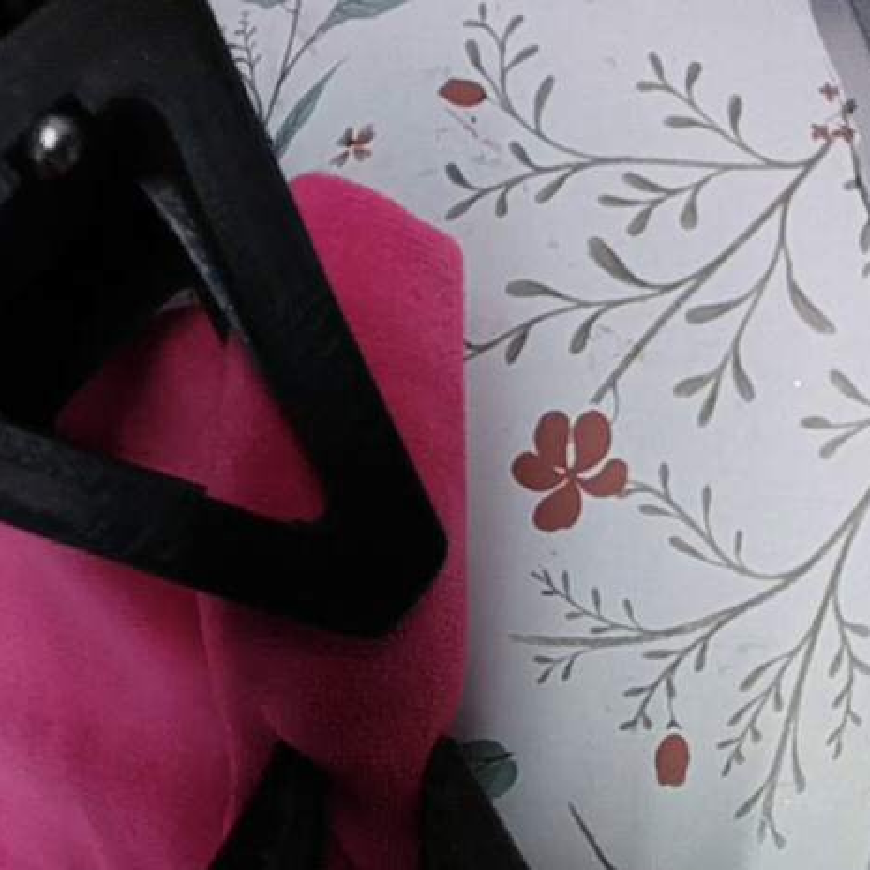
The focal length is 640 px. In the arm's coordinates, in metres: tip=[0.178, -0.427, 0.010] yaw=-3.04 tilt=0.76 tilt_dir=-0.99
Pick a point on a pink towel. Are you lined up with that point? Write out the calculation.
Pink towel: at (59, 720)
Spot straight below the gripper: (386, 753)
Error right in the image ≈ -0.067 m
Error up in the image ≈ -0.001 m
Image right, in the arm's axes = (cos(yaw), sin(yaw)) = (cos(-3.04), sin(-3.04)) = (-0.995, -0.101)
Image up, in the arm's axes = (-sin(yaw), cos(yaw)) = (0.101, -0.995)
Move = error right × image right + error up × image up = -0.067 × (-0.995, -0.101) + (-0.001) × (0.101, -0.995) = (0.067, 0.008) m
Goal = tip + move = (0.178, -0.427) + (0.067, 0.008) = (0.245, -0.419) m
Length of the move = √(0.067² + 0.008²) = 0.067 m
Lined up (within 0.02 m)? 0.067 ≥ 0.02, so no
